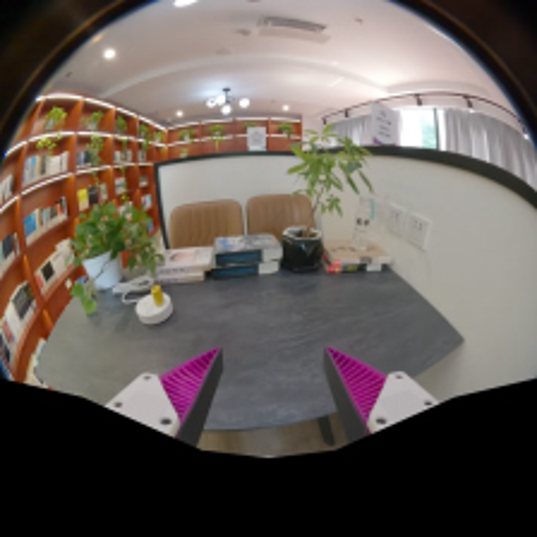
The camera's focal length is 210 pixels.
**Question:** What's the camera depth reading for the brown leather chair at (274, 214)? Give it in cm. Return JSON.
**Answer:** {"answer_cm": 121.9}

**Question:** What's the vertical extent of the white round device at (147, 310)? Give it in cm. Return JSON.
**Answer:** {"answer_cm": 3.2}

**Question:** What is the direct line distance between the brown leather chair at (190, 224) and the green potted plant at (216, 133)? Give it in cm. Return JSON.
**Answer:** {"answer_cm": 402.5}

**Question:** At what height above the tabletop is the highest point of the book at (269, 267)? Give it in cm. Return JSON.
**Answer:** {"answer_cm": 3.2}

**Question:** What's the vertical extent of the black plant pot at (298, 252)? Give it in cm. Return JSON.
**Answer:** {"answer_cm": 11.1}

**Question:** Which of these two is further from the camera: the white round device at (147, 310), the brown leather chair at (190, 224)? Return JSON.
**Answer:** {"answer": "brown leather chair"}

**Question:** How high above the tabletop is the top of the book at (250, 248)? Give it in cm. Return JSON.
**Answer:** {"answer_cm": 8.5}

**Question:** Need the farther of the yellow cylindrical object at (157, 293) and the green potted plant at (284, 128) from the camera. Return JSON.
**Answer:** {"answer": "green potted plant"}

